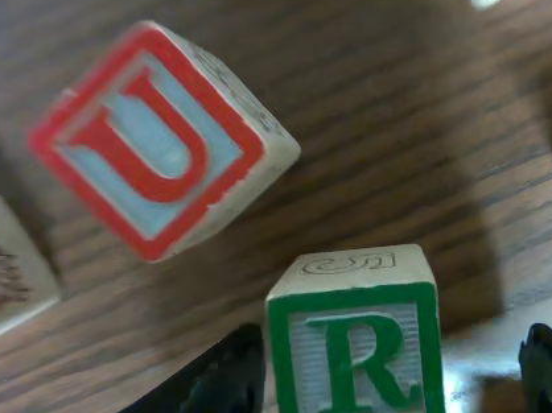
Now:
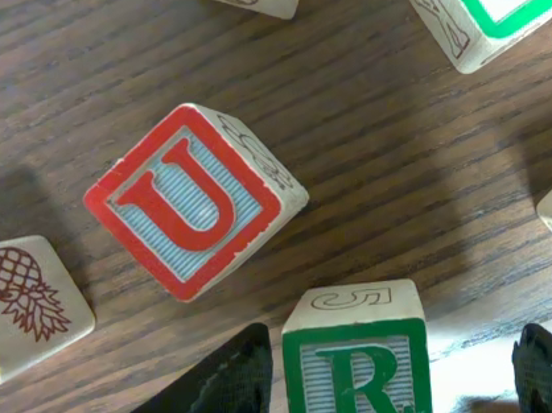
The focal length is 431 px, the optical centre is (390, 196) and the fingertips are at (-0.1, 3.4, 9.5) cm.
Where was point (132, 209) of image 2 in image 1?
[86, 151]
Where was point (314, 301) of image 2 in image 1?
[307, 266]
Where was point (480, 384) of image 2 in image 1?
[494, 361]
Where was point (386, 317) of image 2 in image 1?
[389, 281]
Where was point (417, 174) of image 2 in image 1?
[426, 125]
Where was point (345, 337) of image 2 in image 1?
[342, 304]
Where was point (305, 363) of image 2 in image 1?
[295, 335]
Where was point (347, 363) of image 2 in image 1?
[344, 335]
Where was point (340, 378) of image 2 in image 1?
[335, 352]
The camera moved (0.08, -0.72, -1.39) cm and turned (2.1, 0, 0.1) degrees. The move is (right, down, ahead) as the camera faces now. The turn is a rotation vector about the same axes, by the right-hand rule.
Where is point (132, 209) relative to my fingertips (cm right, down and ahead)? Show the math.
Same point in image 1: (86, 151)
Lens distortion: small
Without the rotation = (86, 151) rotated by (-2.1, 0, -0.1) degrees = (87, 167)
Parallax in x = 87 - 132 = -45 px
Pixels from centre = 87 - 390 = -303 px
Depth = (focal length * move right - pixels from centre * move ahead) / parallax = (431 * 0.08 - (-303) * (-1.39)) / (-45) = (34.48 - 421.17) / (-45) = -386.69 / (-45) = 8.6 cm
Right of the camera = (x - centre x) * depth / focal length = (132 - 390) * 8.6 / 431 = -5.1 cm
Down from the camera = (y - centre y) * depth / focal length = (209 - 196) * 8.6 / 431 = 0.3 cm
From the fingertips = (right, down, depth) - fingertips = (-5.1, 0.3, 8.6) - (-0.1, 3.4, 9.5) = (-5.0, -3.1, -0.9) cm
Would the fingertips close on that exact spot? no
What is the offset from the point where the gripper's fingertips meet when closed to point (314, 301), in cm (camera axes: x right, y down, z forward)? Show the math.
Same point in image 1: (307, 266)
Lens distortion: small
Without the rotation = (307, 266) rotated by (-2.1, 0, -0.1) degrees = (307, 282)
Parallax in y = 282 - 301 = -19 px
Pixels from centre = 282 - 196 = 86 px
Depth = (focal length * move down - pixels from centre * move ahead) / parallax = (431 * (-0.72) - 86 * (-1.39)) / (-19) = (-310.32 - (-119.54)) / (-19) = -190.78 / (-19) = 10.0 cm
Right of the camera = (x - centre x) * depth / focal length = (314 - 390) * 10.0 / 431 = -1.8 cm
Down from the camera = (y - centre y) * depth / focal length = (301 - 196) * 10.0 / 431 = 2.4 cm
From the fingertips = (right, down, depth) - fingertips = (-1.8, 2.4, 10.0) - (-0.1, 3.4, 9.5) = (-1.7, -1.0, 0.5) cm
Would the fingertips close on that exact spot? maybe
